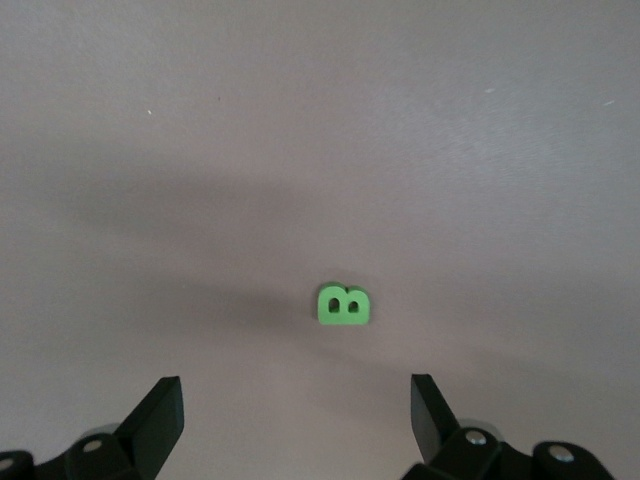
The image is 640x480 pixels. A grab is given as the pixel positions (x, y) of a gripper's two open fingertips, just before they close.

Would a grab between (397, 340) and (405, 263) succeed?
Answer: No

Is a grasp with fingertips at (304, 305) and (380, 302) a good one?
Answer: Yes

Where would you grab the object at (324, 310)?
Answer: [[302, 301], [384, 301]]

